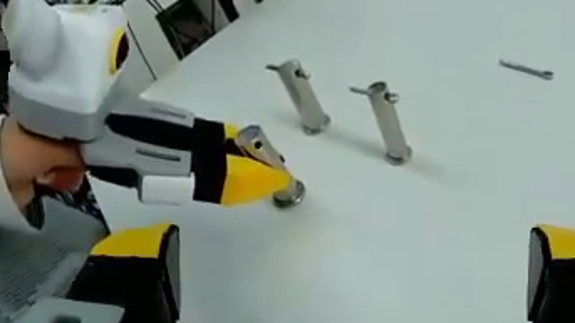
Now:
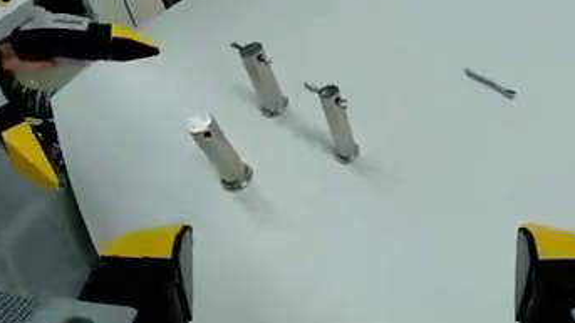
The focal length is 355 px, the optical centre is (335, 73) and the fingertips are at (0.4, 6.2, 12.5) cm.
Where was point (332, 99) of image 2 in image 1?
[382, 95]
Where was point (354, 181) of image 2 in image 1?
[408, 182]
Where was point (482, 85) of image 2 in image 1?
[518, 71]
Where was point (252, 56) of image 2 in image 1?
[290, 72]
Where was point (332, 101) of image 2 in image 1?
[382, 97]
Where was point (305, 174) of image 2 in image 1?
[359, 181]
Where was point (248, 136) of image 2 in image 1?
[295, 154]
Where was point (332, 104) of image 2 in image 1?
[382, 101]
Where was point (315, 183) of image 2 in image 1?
[369, 188]
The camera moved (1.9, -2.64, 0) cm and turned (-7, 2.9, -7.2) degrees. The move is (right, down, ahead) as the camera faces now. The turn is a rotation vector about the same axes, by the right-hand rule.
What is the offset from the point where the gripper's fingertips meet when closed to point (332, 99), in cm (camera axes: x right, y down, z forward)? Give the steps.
Match in image 1: (382, 95)
Lens distortion: small
With the camera's turn undone = (382, 95) rotated by (7, -2.9, 7.2) degrees = (363, 56)
Disparity in y = 56 − 99 = -43 px
Pixels from centre = 56 − 73 = -17 px
Depth = (focal length × move down − pixels from centre × move ahead) ÷ disparity = (355 × (-2.64) − (-17) × 0) ÷ (-43) = (-937.2 − 0) ÷ (-43) = -937.2 ÷ (-43) = 21.8 cm
Right of the camera = (x − centre x) × depth ÷ focal length = (332 − 335) × 21.8 ÷ 355 = -0.2 cm
Down from the camera = (y − centre y) × depth ÷ focal length = (99 − 73) × 21.8 ÷ 355 = 1.6 cm
From the fingertips = (right, down, depth) − fingertips = (-0.2, 1.6, 21.8) − (0.4, 6.2, 12.5) = (-0.6, -4.6, 9.3) cm
Is that point where the fingertips would close? no
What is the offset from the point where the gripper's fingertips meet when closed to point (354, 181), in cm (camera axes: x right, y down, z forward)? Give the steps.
Match in image 1: (408, 182)
Lens distortion: small
With the camera's turn undone = (408, 182) rotated by (7, -2.9, 7.2) degrees = (377, 142)
Disparity in y = 142 − 181 = -39 px
Pixels from centre = 142 − 73 = 69 px
Depth = (focal length × move down − pixels from centre × move ahead) ÷ disparity = (355 × (-2.64) − 69 × 0) ÷ (-39) = (-937.2 − 0) ÷ (-39) = -937.2 ÷ (-39) = 24.0 cm
Right of the camera ≈ 1.3 cm
Down from the camera ≈ 7.5 cm
From the fingertips = (right, down, depth) − fingertips = (1.3, 7.5, 24.0) − (0.4, 6.2, 12.5) = (0.9, 1.3, 11.5) cm
Is that point where the fingertips would close? no
